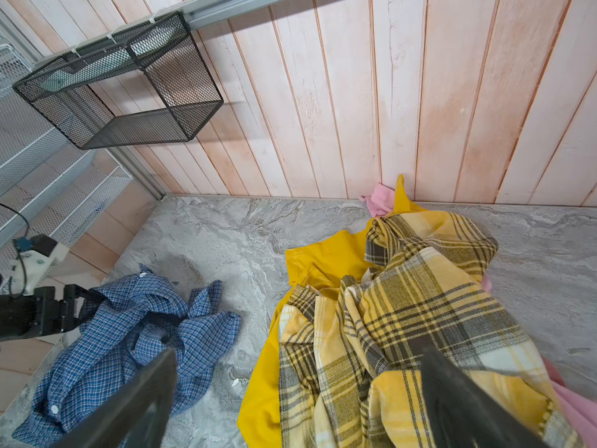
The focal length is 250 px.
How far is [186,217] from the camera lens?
697mm

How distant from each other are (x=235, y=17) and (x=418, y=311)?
0.463 m

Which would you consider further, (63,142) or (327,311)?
(63,142)

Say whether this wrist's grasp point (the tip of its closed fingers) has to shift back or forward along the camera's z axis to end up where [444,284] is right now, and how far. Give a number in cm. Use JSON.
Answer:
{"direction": "forward", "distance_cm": 16.1}

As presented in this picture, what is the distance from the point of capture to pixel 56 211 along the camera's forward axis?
58.6 cm

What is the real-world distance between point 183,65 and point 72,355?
1.680ft

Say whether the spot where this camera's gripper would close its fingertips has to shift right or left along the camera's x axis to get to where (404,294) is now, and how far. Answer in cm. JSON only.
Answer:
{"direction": "right", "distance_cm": 11.6}

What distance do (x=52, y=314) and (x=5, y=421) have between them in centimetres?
36.5

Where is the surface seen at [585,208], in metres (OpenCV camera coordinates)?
(0.459, -0.023, 0.401)

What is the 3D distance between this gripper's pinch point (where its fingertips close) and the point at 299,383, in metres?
0.280

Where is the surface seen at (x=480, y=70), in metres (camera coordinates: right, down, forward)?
(0.245, -0.194, 0.335)

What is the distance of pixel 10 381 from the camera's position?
0.552 m

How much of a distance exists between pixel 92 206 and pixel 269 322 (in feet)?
1.638

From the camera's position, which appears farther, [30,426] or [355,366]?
[30,426]

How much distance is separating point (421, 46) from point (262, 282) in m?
0.442

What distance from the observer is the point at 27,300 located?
365 mm

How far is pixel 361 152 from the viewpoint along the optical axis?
1.595 feet

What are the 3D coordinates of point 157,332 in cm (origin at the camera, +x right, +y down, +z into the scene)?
(-25.5, 18.4, 45.6)

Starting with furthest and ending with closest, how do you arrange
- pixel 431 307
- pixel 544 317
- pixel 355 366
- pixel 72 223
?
pixel 72 223 > pixel 544 317 > pixel 355 366 > pixel 431 307

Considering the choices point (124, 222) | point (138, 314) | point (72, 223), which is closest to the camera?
point (138, 314)

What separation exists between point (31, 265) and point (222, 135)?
39.2cm

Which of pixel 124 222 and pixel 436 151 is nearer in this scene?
pixel 436 151

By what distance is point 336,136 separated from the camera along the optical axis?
18.86 inches

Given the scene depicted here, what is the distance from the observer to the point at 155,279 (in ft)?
1.601

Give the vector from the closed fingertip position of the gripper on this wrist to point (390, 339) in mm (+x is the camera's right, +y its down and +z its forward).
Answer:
(99, 66, 173)

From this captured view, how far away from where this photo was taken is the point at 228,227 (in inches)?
24.29

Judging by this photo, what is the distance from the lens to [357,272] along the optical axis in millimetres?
431
